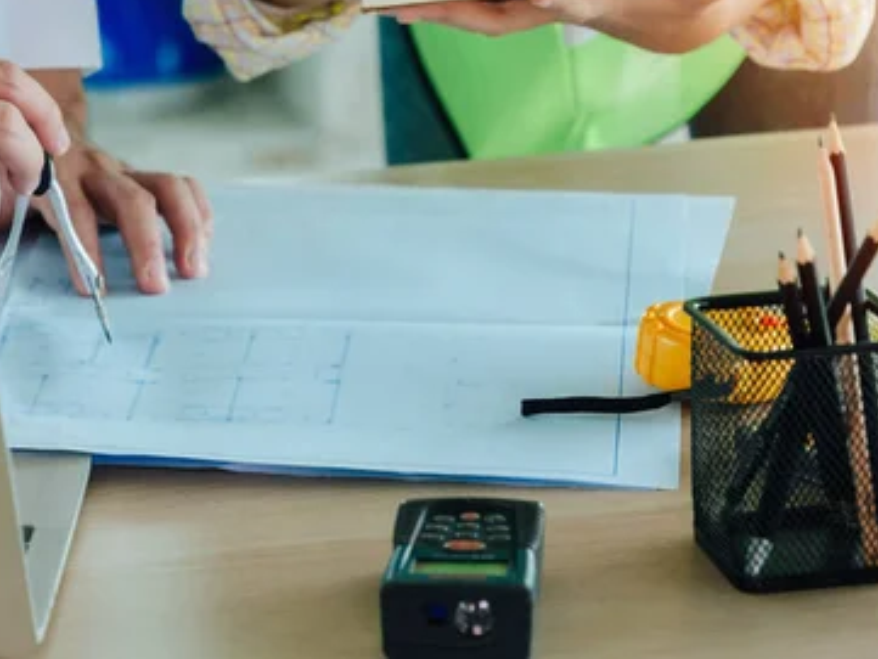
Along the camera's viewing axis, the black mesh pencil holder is 3.7 ft out.
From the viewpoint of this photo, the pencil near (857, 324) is 3.8 ft away.
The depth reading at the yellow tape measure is 4.0 ft.
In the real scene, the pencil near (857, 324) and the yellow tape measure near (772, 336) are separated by 0.2 ft, point to point.
